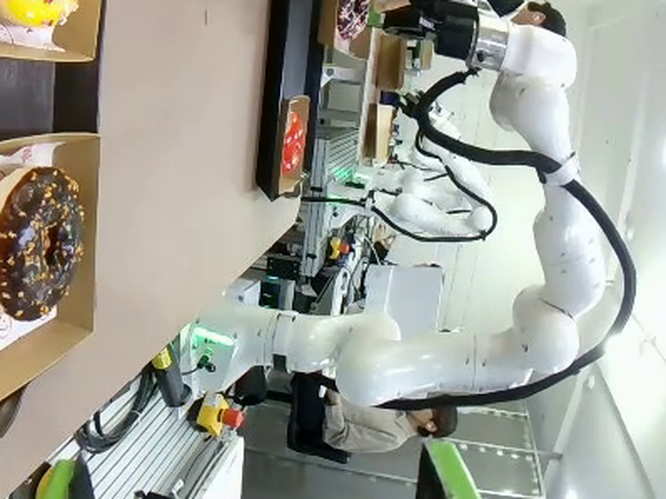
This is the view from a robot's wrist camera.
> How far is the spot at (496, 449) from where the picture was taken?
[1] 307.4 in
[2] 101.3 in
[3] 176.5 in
[3] 176.5 in
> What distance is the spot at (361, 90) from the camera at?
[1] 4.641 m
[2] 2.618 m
[2] 2.618 m
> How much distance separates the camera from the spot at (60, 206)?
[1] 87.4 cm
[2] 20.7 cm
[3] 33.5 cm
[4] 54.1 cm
[3] 33.5 cm
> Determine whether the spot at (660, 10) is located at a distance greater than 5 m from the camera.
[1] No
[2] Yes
[1] No
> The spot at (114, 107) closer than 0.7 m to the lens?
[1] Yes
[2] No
[1] Yes
